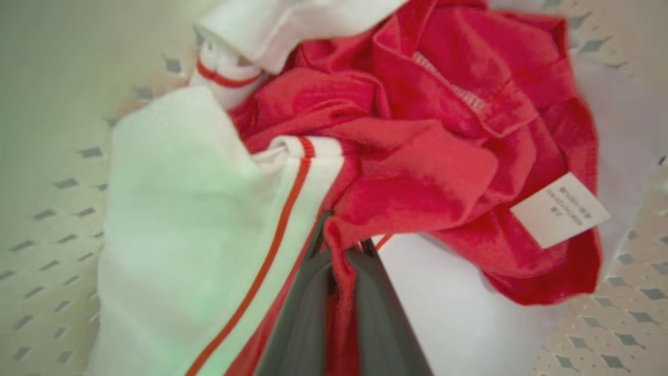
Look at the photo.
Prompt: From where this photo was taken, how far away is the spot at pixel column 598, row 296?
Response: 126 mm

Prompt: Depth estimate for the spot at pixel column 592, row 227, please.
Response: 110 mm

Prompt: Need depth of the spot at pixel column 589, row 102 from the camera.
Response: 111 mm

